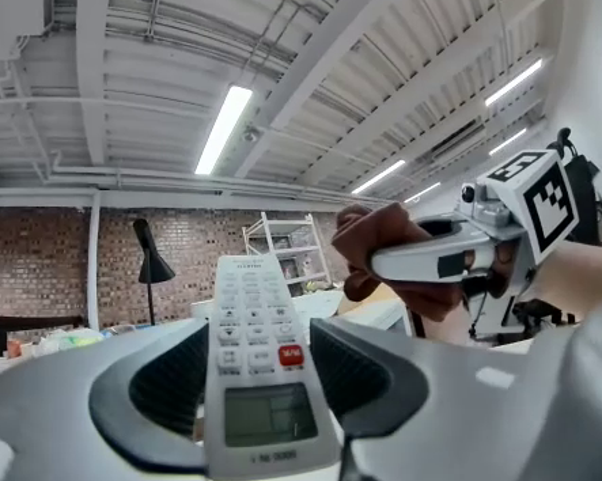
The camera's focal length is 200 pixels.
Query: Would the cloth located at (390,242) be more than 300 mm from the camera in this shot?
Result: No
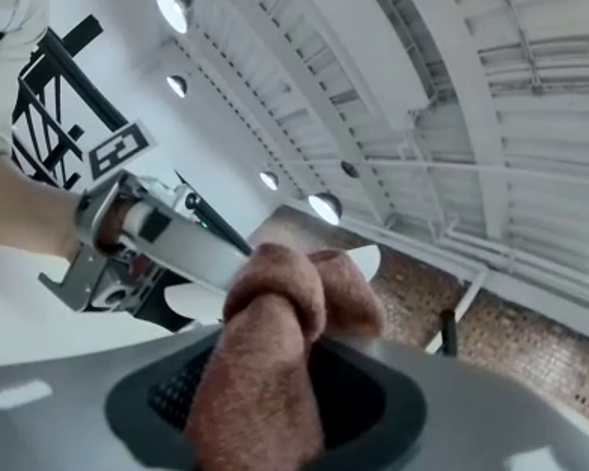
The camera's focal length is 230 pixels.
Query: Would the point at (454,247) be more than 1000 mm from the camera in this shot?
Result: Yes
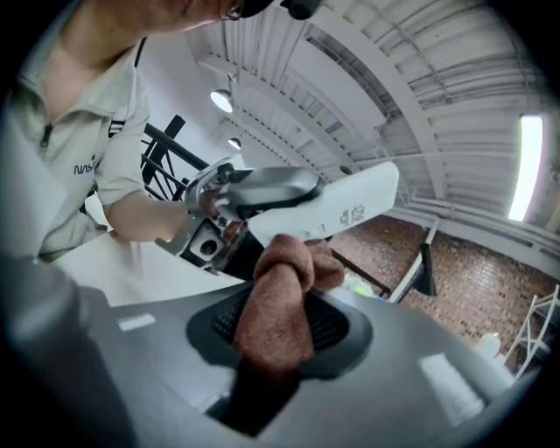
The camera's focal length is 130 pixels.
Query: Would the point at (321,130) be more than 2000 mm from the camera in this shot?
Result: Yes
